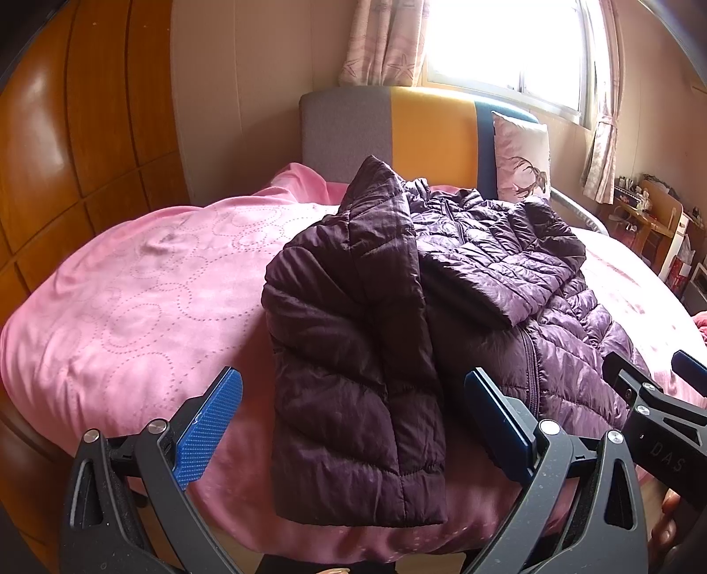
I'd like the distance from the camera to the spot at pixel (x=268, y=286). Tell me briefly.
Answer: About 24.5cm from the camera.
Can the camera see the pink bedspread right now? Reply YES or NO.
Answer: YES
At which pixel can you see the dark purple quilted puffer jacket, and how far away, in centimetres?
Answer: (x=354, y=353), 19.9cm
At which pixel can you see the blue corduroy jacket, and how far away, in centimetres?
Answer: There isn't a blue corduroy jacket in this view.
